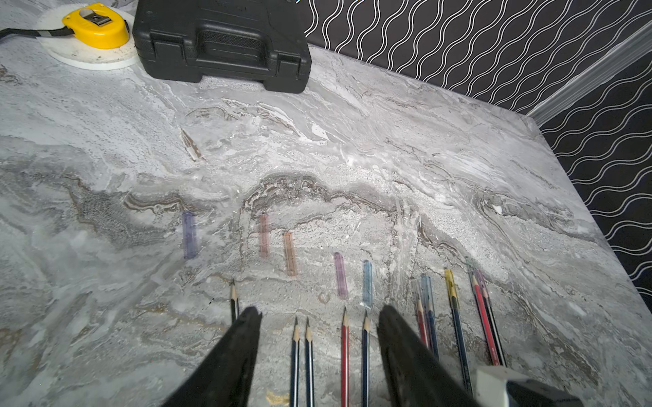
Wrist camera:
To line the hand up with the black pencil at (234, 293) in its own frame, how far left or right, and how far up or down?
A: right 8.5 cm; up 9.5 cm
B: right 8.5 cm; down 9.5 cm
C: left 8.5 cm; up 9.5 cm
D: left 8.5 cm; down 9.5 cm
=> D
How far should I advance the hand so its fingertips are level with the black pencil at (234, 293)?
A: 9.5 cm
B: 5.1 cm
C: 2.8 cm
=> A
